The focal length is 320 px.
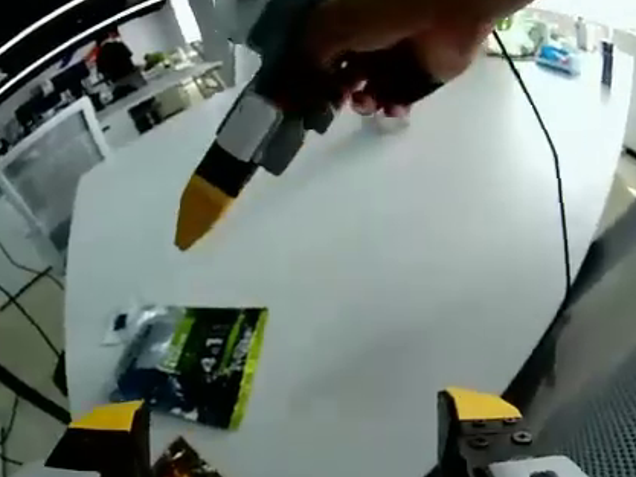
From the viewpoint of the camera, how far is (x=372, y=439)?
0.185 metres

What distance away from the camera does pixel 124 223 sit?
49.7 centimetres

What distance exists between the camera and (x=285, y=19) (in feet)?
0.462

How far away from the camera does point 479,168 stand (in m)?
0.376

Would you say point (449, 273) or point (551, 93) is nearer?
point (449, 273)

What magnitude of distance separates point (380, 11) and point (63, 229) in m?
1.303

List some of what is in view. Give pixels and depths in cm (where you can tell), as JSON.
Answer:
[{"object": "white table", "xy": [380, 236], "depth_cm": 32.6}, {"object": "black cable", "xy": [560, 182]}]

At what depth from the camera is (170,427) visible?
0.215 metres

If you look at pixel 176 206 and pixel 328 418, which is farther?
pixel 176 206

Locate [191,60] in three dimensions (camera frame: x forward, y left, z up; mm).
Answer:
(4186, 1893, 2785)

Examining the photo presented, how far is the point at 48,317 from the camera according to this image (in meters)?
1.554

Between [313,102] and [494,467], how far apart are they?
0.177 meters

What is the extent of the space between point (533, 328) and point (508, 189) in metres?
0.186

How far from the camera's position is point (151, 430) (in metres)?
0.214

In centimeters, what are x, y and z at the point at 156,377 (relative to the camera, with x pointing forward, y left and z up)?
(25.2, 14.8, -12.8)

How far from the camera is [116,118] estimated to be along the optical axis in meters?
1.883

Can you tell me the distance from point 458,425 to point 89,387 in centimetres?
35.0

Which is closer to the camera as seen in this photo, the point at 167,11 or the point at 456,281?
the point at 456,281
